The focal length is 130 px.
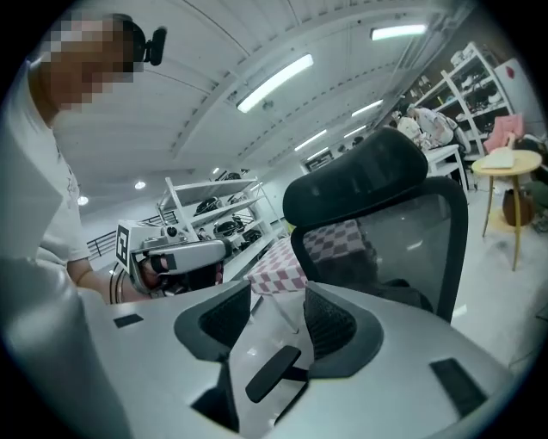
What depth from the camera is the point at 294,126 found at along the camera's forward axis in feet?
10.903

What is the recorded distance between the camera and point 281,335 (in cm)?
105.3

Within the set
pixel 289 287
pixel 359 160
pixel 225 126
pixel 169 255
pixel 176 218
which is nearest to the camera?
pixel 169 255

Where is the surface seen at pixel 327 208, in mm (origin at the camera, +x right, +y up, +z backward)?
(143, 29, -334)

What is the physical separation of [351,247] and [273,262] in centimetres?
63.3

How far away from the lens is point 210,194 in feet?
6.932

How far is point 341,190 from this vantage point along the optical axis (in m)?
0.302

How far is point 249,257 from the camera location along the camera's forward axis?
195.8 cm

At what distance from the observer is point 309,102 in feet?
8.069

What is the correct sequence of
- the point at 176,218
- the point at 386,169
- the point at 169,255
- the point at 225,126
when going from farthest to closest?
the point at 176,218 → the point at 225,126 → the point at 386,169 → the point at 169,255

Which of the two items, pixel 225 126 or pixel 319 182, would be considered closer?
pixel 319 182

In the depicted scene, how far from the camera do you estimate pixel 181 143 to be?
1727 millimetres

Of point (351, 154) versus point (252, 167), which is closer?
point (351, 154)

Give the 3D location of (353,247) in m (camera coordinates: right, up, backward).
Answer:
(0.248, -0.088, -0.367)

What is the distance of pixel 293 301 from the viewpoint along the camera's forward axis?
4.777 ft

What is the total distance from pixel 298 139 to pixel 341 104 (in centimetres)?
191.0

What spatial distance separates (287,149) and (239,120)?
9.769 feet

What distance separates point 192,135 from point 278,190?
4763 mm

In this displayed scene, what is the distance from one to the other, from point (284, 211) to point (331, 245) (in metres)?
0.200

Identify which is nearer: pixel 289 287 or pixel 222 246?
pixel 222 246

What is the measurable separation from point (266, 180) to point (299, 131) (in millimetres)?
2941

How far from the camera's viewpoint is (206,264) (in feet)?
0.446

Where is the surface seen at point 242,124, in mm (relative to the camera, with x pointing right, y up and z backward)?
(-670, 1995, -2338)
